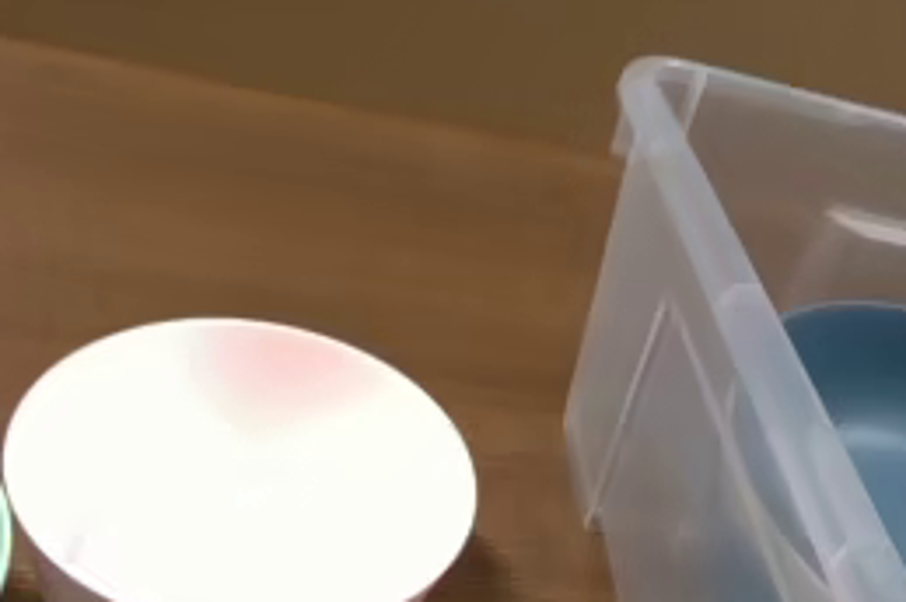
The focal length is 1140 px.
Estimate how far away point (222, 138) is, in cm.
54.2
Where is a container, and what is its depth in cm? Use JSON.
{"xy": [802, 197], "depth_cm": 41.5}
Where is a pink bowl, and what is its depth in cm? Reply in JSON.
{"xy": [236, 463], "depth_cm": 34.4}
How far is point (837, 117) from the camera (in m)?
0.403
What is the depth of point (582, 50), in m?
0.614
